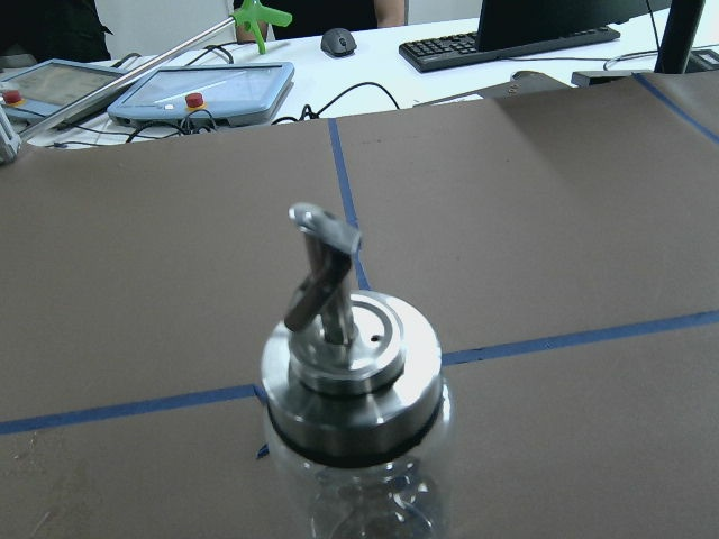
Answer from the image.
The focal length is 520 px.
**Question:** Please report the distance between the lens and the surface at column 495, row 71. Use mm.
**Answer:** Maybe 998 mm.

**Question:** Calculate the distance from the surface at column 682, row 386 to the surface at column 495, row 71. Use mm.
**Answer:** ~814 mm

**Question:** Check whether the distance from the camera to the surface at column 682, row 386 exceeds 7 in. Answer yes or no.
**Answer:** Yes

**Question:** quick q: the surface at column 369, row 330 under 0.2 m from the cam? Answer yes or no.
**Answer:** Yes

